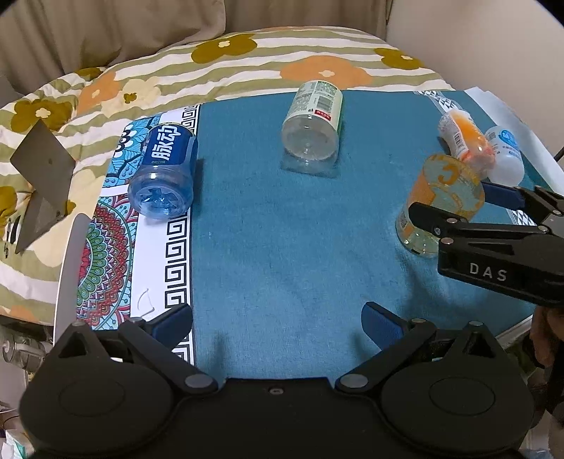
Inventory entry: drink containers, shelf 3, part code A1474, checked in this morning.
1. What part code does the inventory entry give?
A1474
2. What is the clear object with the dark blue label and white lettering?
It looks like a plastic drink bottle.
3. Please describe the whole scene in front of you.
A blue surface with a patterned border holds several bottle- or can-like containers, most of them near its edges. Striped fabric with big flowers lies behind and to the left of it. Black gripper parts fill the bottom of the view, and another dark mechanical part with a hand near it is at the right.
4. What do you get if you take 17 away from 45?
Taking 17 away from 45 leaves 28.
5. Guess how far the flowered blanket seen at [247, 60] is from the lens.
74.0 centimetres
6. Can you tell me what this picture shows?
It shows several drink-like containers on a blue tabletop, with a black gripper reaching in and flowered fabric behind.
